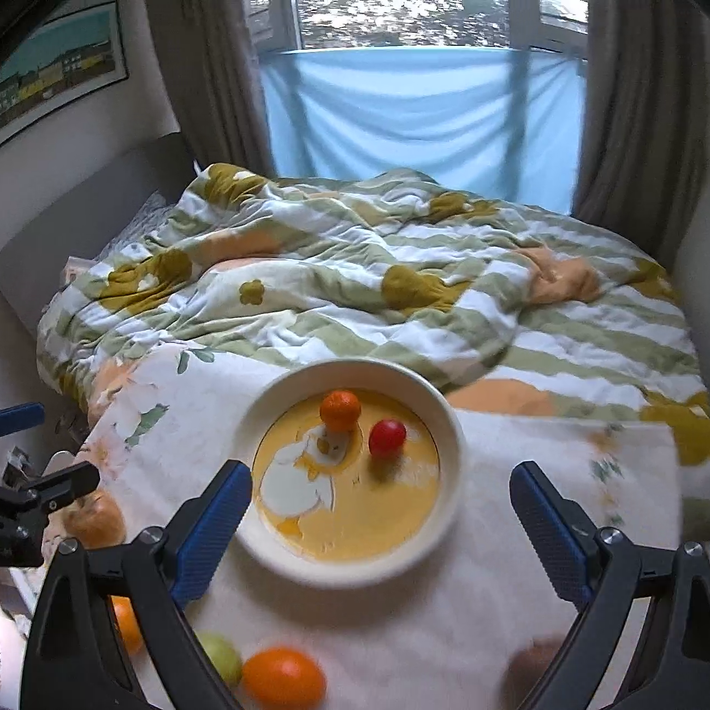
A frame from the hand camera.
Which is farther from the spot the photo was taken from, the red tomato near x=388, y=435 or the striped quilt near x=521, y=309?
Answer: The striped quilt
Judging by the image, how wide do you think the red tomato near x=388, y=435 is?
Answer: 3 cm
